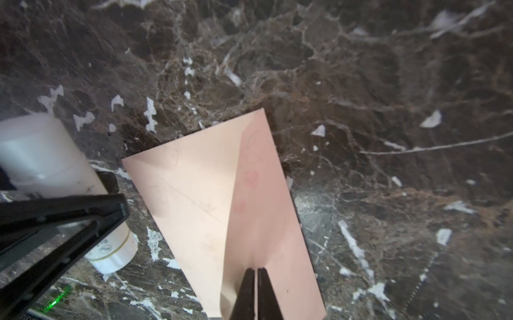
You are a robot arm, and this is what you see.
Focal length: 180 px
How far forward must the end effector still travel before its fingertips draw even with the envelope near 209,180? 4.1cm
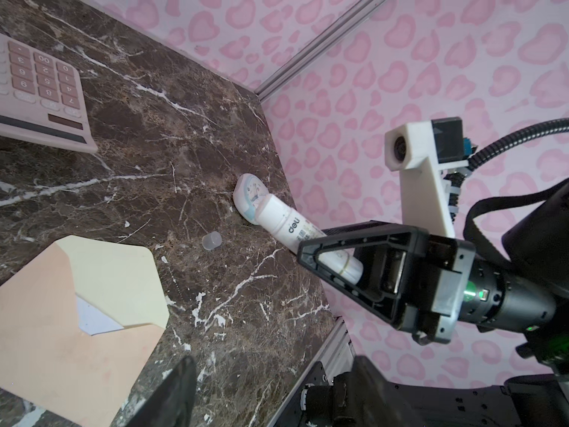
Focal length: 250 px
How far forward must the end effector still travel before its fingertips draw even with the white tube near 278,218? 10.3cm
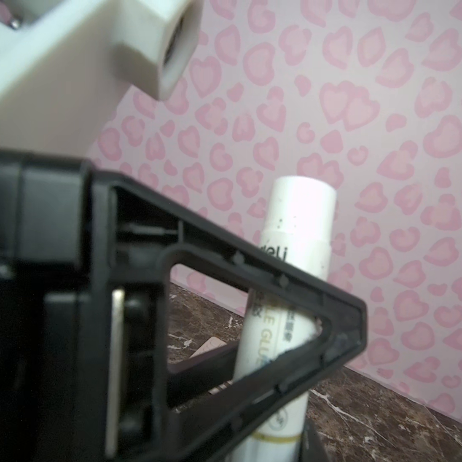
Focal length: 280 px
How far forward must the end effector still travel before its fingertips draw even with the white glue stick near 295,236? 1.9cm
